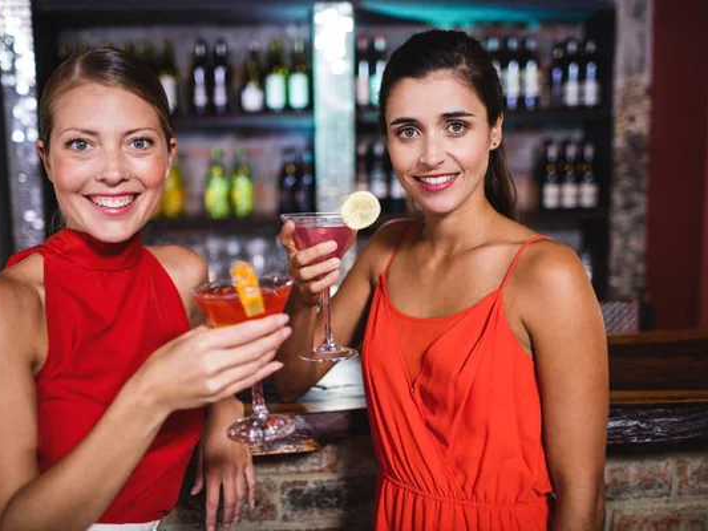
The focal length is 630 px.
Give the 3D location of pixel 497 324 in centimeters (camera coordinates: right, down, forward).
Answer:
(29, 12, 126)

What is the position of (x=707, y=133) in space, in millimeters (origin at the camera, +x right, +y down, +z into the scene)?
(1839, -688, 3290)

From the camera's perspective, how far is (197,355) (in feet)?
2.78

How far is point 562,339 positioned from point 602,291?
263 centimetres

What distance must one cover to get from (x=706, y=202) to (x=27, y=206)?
11.6ft

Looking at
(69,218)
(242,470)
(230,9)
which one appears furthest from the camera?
(230,9)

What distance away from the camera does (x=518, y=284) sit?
4.15 feet

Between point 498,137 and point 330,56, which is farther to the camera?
point 330,56

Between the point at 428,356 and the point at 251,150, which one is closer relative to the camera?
the point at 428,356

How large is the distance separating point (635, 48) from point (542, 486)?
2.93m

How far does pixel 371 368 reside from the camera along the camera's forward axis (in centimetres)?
137

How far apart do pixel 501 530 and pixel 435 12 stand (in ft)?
9.25

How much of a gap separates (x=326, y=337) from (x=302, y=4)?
216 cm

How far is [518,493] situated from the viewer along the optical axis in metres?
1.25

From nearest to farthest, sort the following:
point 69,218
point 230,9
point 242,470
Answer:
point 69,218 → point 242,470 → point 230,9

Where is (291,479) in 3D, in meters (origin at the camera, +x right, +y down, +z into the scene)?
(-0.16, 0.54, 1.57)

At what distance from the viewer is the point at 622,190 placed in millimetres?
3538

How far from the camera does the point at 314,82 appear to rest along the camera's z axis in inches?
125

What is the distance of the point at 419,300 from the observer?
1.43 m

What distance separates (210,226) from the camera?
3.30m

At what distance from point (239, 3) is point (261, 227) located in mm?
1129

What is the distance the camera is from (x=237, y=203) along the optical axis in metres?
3.56
